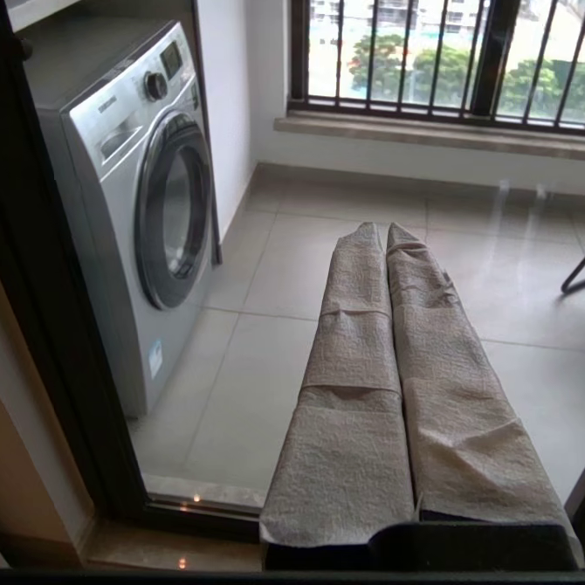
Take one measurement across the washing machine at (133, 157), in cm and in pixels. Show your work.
True span ~ 79.6 cm
Edge pixels: (96, 16), (184, 344)
Span in the image = sqrt((184 - 96)**2 + (344 - 16)**2) = 340 px
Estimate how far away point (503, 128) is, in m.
2.01
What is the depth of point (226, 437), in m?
1.38
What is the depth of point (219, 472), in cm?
131.9
